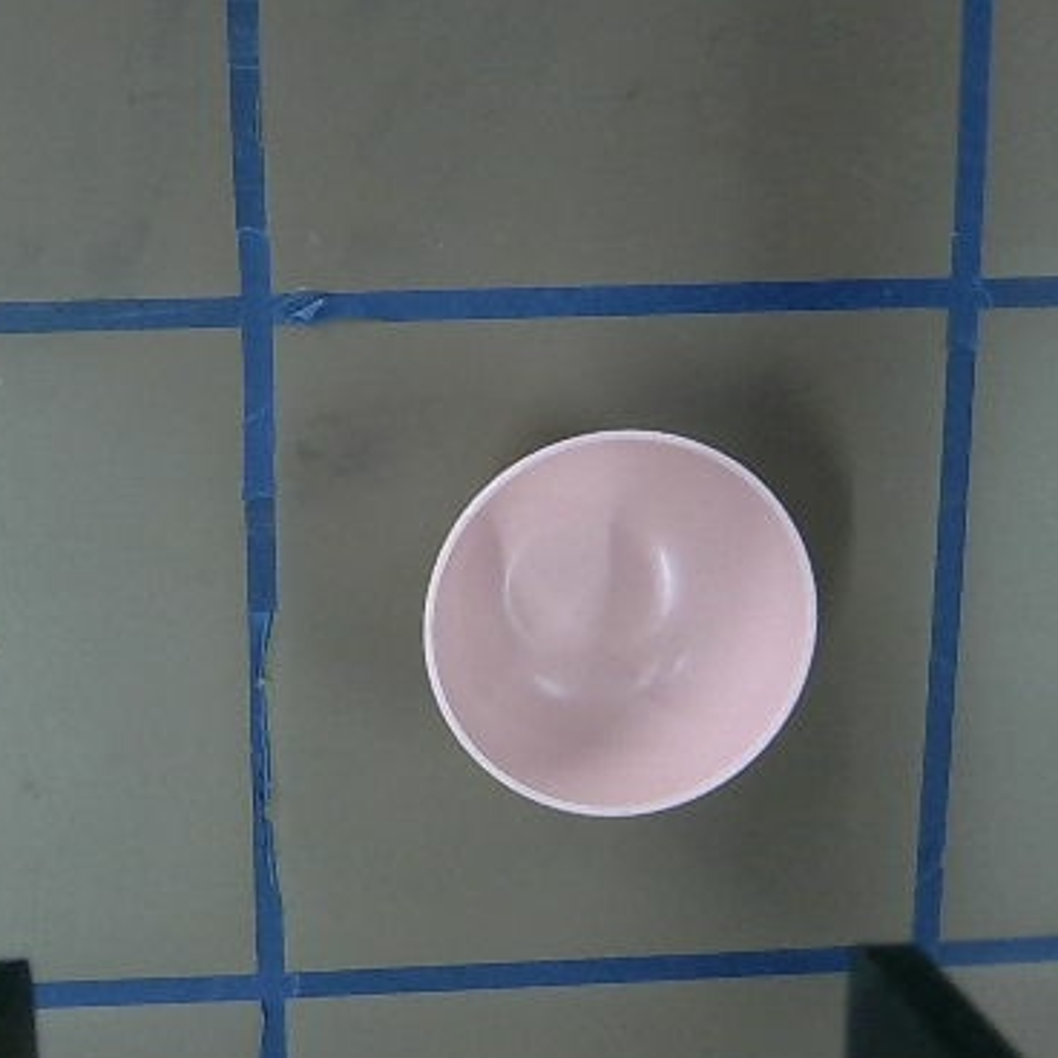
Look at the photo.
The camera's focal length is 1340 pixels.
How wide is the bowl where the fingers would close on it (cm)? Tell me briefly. Maybe 11.9 cm.
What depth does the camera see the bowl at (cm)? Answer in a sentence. That's 45.2 cm.
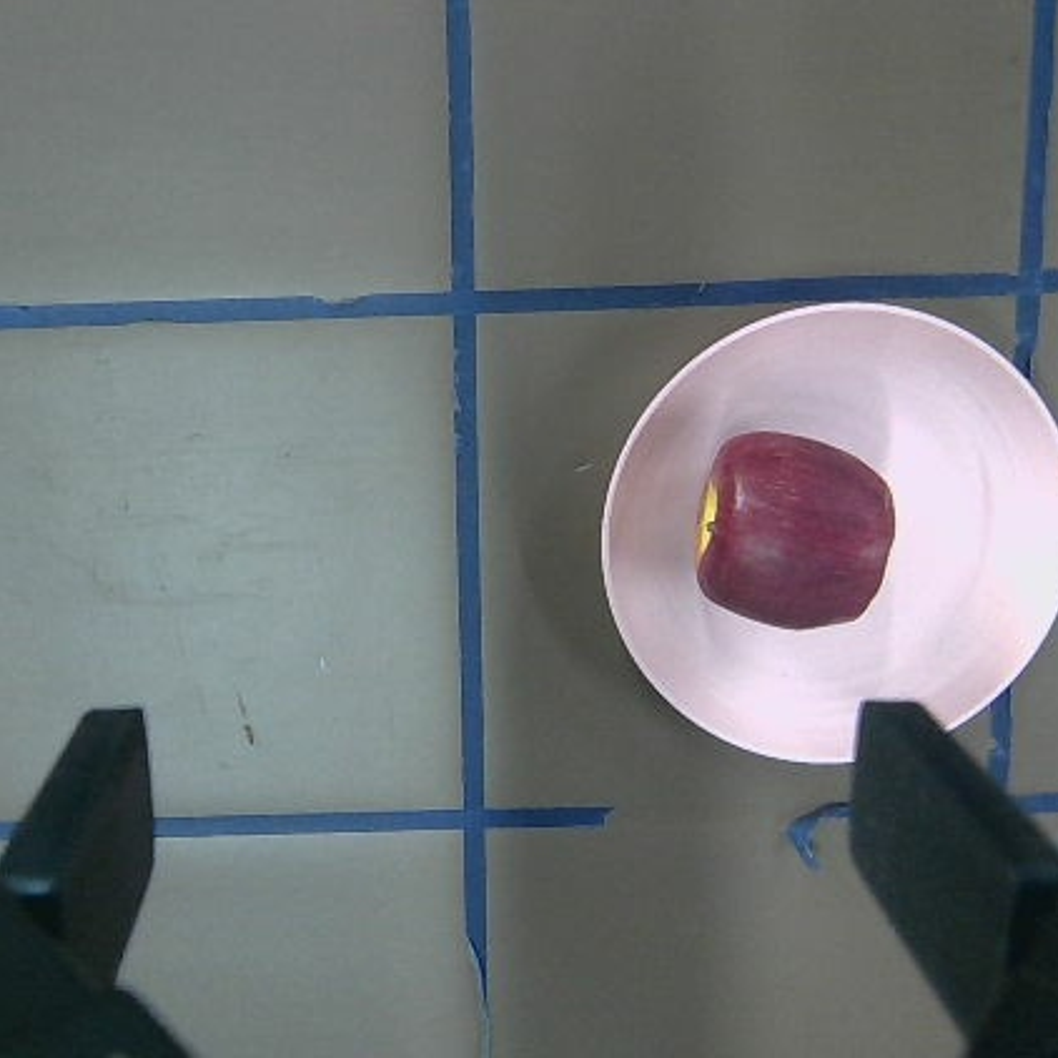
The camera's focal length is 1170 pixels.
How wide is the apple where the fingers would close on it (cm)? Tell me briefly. Maybe 7.1 cm.
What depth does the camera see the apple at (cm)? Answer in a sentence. That's 43.8 cm.
